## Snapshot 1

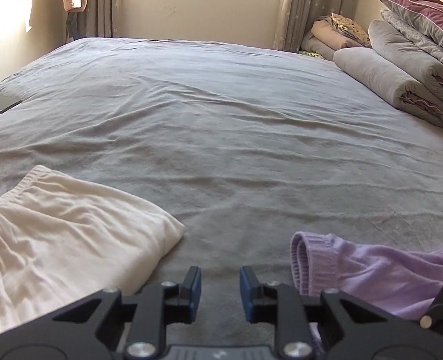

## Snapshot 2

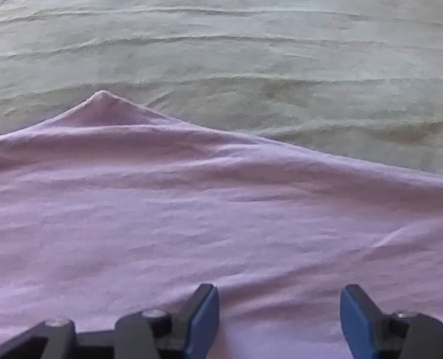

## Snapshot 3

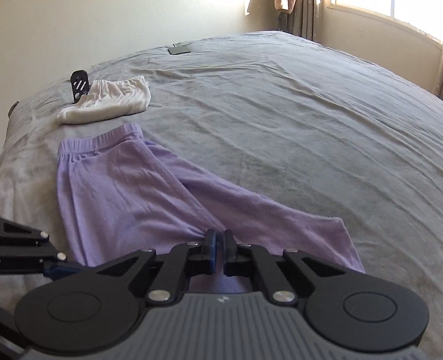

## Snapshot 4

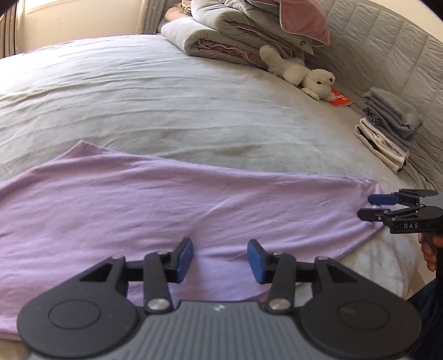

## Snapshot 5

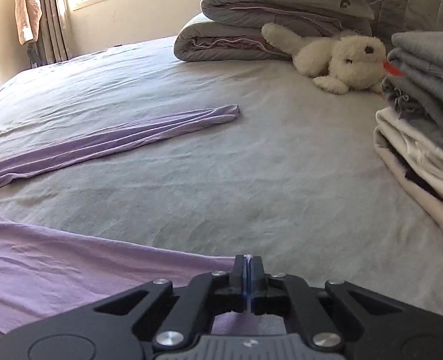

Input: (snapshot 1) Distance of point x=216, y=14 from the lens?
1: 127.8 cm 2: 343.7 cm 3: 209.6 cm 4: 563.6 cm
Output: 3
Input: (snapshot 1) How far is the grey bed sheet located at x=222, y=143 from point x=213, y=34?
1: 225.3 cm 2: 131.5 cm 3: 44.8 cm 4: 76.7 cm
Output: 1
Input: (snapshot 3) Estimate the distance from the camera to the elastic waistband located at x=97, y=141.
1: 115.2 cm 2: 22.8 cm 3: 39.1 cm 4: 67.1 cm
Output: 2
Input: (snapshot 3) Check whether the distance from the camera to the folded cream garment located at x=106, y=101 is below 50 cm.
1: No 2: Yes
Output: 2
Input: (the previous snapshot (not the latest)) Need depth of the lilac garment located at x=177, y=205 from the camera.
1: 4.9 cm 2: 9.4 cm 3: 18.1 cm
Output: 3
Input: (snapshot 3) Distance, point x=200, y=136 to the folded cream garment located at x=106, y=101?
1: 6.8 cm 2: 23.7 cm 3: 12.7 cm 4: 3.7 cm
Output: 2
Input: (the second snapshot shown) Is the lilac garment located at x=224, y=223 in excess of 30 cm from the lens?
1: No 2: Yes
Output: 1
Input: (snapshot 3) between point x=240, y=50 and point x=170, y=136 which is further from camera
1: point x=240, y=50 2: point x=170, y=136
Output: 1
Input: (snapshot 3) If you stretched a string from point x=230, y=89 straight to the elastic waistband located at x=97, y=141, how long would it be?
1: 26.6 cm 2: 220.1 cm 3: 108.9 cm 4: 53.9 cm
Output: 1
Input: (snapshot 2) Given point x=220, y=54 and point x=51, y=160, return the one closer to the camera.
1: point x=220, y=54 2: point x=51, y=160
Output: 2
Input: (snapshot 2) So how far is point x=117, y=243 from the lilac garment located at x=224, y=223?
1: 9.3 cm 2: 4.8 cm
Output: 2
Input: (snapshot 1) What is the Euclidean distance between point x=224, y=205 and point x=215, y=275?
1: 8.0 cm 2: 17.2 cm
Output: 1
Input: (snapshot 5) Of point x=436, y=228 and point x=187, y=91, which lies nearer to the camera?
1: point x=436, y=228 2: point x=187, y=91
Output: 1
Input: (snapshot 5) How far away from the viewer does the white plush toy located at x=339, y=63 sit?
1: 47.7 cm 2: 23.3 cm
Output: 1
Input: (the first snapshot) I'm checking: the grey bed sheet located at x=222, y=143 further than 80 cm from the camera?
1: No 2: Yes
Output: 1
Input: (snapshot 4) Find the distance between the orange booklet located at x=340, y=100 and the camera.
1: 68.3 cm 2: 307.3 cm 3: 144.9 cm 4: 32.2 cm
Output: 1
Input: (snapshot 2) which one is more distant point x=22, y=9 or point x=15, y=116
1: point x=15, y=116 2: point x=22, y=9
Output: 2
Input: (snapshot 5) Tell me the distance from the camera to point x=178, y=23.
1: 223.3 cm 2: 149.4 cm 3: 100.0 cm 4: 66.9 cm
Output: 1
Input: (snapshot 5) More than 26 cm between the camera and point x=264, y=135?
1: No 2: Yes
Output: 2
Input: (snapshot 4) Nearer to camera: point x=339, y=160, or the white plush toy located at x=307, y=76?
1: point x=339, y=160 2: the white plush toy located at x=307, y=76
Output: 1
